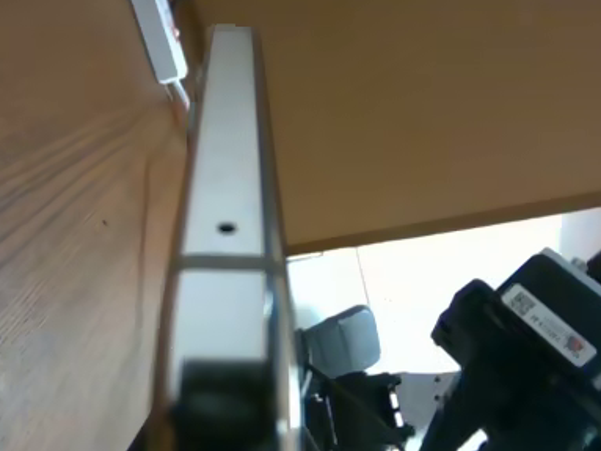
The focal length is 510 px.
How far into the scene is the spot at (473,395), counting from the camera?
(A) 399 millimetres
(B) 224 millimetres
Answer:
(B) 224 millimetres
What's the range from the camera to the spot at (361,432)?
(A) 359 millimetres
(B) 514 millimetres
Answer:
(B) 514 millimetres
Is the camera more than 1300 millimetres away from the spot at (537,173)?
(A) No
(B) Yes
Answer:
(A) No
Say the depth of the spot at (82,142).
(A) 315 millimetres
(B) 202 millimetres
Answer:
(A) 315 millimetres
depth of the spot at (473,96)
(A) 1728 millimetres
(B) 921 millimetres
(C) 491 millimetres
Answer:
(B) 921 millimetres
